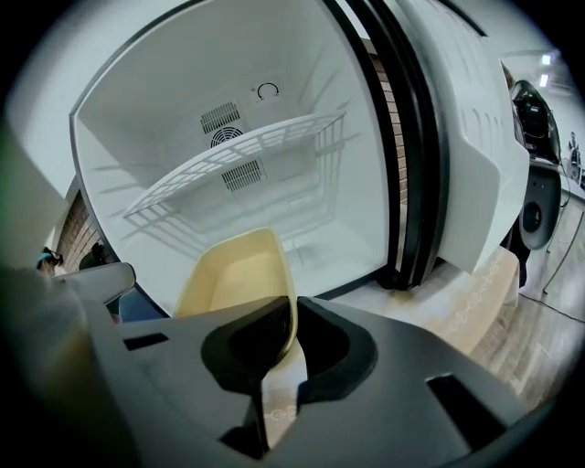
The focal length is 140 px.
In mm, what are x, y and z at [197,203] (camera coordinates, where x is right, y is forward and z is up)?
(-245, 309, 68)

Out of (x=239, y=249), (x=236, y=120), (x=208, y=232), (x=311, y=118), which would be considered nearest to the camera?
(x=311, y=118)

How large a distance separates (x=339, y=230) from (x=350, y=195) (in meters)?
0.113

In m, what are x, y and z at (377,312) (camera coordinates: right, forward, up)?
(0.128, 0.174, -0.125)

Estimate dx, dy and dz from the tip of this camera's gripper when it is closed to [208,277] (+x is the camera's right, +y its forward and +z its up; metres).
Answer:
(-0.110, 0.062, -0.012)

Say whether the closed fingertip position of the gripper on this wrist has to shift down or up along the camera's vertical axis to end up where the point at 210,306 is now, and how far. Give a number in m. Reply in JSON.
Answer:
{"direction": "down", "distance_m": 0.047}

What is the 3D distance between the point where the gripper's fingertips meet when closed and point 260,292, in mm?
63

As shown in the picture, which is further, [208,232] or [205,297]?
[208,232]

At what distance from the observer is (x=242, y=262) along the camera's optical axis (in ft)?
0.635

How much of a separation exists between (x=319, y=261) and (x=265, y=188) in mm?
211

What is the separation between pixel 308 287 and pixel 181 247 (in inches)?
11.33

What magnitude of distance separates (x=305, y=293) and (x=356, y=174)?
0.189 m

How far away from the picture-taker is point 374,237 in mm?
191

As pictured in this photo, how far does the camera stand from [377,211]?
0.165 m

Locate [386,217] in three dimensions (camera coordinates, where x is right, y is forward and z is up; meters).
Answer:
(0.118, 0.158, 0.017)

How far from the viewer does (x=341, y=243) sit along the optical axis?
0.274 meters

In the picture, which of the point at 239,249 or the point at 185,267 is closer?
the point at 239,249

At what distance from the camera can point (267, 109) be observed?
24.9 centimetres

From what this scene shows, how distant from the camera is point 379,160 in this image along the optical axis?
128mm

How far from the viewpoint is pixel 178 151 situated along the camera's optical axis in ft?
0.824

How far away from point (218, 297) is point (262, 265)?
2.94 inches

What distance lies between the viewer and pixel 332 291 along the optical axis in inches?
8.37

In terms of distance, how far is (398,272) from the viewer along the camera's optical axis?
0.179 m

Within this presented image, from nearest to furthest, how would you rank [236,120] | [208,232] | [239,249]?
[239,249], [236,120], [208,232]

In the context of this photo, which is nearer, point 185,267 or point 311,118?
point 311,118

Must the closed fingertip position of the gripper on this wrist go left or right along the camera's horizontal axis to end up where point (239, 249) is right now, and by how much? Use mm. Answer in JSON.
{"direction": "left", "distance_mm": 73}

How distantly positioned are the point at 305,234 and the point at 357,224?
15.3 centimetres
